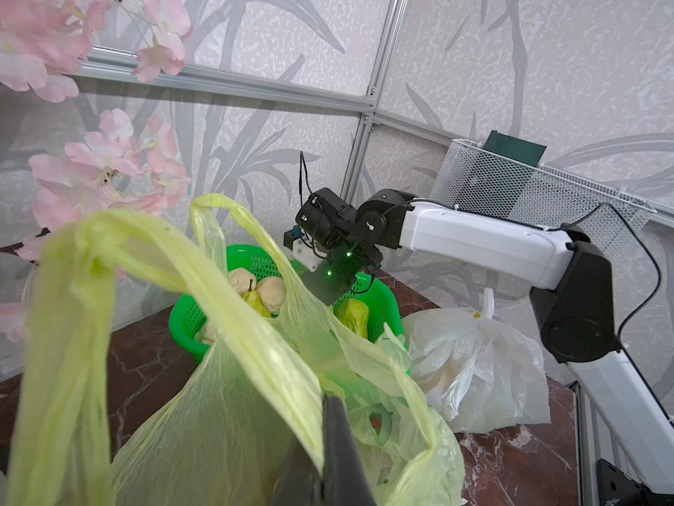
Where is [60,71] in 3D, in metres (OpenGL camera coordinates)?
(-0.190, 0.117, -0.185)

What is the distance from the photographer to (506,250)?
34.5 cm

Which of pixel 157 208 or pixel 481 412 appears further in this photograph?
pixel 481 412

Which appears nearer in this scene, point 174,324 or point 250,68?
point 174,324

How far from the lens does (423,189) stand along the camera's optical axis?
2.630 ft

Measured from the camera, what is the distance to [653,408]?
1.127 feet

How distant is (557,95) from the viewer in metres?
0.597

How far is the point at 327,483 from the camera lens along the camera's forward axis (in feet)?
0.205

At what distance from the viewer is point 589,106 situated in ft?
1.888

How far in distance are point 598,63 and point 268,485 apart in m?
0.801

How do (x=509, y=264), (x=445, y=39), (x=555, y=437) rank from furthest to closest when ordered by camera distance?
(x=445, y=39) → (x=555, y=437) → (x=509, y=264)

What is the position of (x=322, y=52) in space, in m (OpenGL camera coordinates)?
(-0.032, 0.403, -0.606)

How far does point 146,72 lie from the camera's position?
0.735 feet

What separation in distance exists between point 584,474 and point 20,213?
0.921m

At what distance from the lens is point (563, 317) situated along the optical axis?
0.330m

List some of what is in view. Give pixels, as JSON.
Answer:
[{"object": "green bag", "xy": [200, 416]}]

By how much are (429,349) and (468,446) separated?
16.8 centimetres

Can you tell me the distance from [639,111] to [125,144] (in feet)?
2.637
